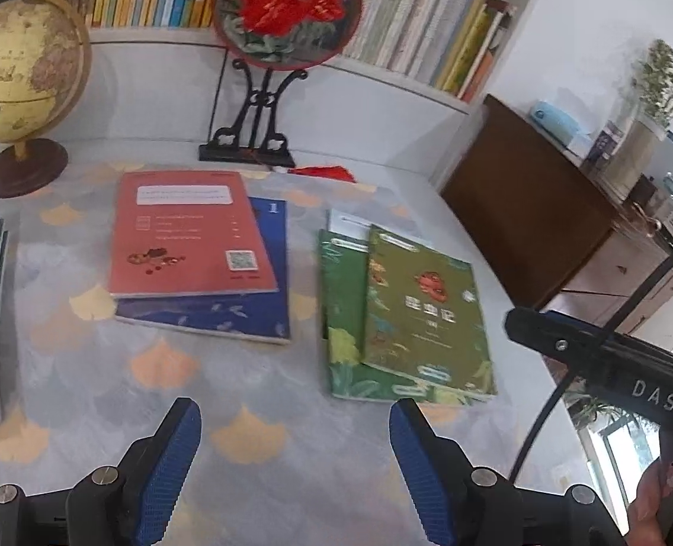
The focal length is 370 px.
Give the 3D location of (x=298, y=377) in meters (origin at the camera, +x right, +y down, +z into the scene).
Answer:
(-0.033, 0.092, 0.312)

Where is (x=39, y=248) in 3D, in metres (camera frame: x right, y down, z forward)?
(-0.308, -0.035, 0.289)

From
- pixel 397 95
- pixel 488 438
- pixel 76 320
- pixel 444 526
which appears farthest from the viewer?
pixel 397 95

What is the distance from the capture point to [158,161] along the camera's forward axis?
0.474m

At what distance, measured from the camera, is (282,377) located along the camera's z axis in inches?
12.09

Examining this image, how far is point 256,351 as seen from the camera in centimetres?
31.5

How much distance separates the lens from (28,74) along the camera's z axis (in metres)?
0.234

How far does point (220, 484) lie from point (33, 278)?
264 mm

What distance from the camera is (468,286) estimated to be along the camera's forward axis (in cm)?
48.3

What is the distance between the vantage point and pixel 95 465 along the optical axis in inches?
7.52

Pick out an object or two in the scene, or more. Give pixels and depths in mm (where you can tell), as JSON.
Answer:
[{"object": "blue book", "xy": [236, 317], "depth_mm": 325}, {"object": "red book", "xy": [189, 235], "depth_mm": 370}, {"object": "brown cabinet", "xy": [533, 223], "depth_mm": 584}, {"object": "black stand", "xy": [253, 153], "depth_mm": 551}, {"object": "globe", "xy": [10, 81]}]

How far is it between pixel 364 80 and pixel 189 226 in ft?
1.310

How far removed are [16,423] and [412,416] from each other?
283mm

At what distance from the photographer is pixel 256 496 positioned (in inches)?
8.93

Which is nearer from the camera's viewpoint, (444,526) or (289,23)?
(444,526)

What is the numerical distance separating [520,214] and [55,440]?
73.1cm

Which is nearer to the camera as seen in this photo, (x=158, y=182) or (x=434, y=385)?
(x=434, y=385)

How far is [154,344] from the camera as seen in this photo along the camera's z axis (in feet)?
0.912
